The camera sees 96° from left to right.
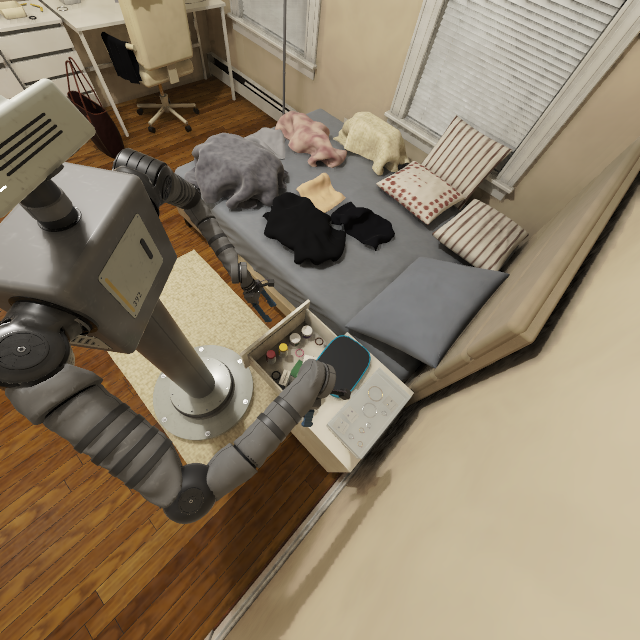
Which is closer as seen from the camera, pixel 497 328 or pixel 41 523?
pixel 497 328

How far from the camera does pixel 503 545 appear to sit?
0.371m

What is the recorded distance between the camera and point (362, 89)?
7.242ft

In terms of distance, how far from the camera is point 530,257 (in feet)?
4.039

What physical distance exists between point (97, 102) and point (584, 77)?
3.392 meters

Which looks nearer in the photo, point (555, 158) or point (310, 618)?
point (310, 618)

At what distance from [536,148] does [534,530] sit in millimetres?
2093

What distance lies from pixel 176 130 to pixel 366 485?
10.924ft

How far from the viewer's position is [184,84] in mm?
3127

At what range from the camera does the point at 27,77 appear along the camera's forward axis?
2.058 metres

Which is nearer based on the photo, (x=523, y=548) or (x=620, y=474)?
(x=620, y=474)

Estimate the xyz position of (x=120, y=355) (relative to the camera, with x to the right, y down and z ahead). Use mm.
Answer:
(-1177, 209, 1693)

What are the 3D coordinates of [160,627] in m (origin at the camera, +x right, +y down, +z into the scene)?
(-0.670, 1.292, 1.206)

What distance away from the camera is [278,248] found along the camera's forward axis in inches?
63.26

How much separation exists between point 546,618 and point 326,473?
1405 mm

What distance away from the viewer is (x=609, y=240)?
93.6 centimetres

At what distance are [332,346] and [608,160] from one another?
5.835 feet

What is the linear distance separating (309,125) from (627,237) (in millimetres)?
1877

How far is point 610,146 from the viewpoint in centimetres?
148.6

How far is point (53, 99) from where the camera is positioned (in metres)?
0.422

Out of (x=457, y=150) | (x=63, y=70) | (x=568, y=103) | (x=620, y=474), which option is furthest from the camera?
(x=63, y=70)

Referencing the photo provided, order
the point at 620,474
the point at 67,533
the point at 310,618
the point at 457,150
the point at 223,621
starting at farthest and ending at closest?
the point at 457,150, the point at 67,533, the point at 223,621, the point at 310,618, the point at 620,474

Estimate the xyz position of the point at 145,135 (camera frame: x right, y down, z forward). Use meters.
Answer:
(-1.613, -1.706, 2.654)
